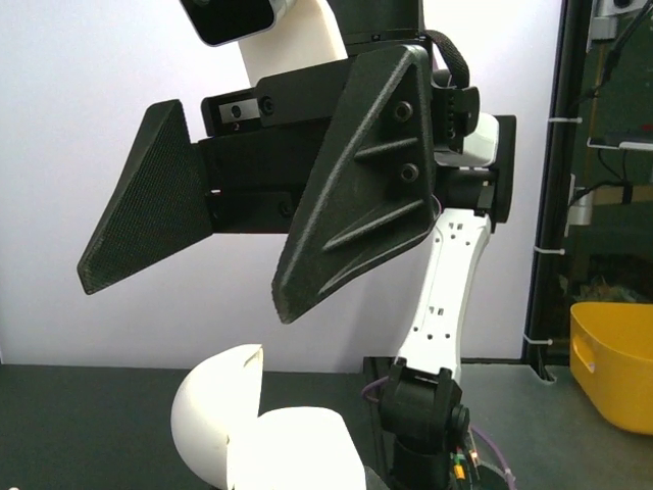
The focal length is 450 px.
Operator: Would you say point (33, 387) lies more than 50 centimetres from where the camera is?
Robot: yes
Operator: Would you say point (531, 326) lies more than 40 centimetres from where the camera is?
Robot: yes
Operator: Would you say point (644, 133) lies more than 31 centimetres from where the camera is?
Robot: yes
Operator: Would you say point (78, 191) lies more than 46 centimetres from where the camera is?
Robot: yes
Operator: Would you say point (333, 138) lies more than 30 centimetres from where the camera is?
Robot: no
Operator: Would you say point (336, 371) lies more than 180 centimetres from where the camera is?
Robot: no
